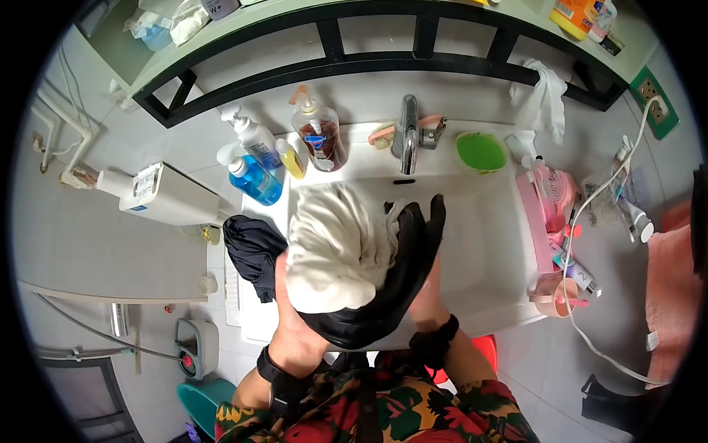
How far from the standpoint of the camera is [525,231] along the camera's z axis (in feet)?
1.392

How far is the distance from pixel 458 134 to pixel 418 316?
1.350ft

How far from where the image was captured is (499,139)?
46.4 centimetres

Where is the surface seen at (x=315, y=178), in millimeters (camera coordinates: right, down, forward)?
(-87, -97, 509)

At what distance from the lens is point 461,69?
0.207 meters

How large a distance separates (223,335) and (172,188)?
3.854ft

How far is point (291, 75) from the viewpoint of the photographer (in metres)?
0.221

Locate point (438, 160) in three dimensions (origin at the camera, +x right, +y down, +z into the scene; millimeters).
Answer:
(191, -139, 481)

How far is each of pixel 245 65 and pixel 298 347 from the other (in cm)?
50.8

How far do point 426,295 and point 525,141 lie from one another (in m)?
0.493

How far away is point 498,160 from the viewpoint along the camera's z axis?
1.492ft

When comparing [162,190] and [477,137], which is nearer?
[477,137]

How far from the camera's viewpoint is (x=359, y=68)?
0.220m

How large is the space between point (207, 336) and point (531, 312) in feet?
6.097

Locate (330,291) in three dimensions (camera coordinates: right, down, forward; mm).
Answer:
(-16, 48, 149)

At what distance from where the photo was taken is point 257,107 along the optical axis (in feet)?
1.346

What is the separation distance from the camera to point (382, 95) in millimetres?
424

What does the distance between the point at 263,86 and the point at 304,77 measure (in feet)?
0.172

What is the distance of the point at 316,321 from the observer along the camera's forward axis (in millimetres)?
186
